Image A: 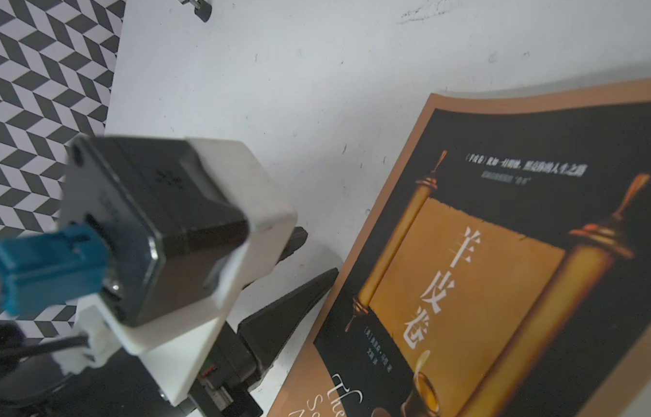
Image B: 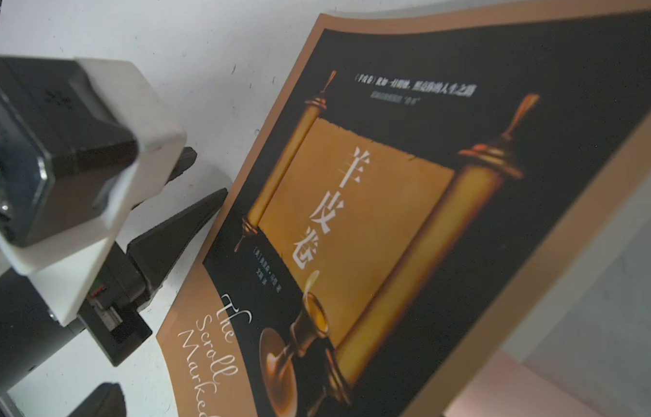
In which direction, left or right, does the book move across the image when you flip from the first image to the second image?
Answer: left
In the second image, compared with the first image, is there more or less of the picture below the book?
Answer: more
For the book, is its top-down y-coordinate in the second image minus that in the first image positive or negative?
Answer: negative
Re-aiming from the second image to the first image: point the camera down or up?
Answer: up
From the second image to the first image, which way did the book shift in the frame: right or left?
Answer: right
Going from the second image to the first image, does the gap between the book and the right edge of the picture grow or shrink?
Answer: shrink
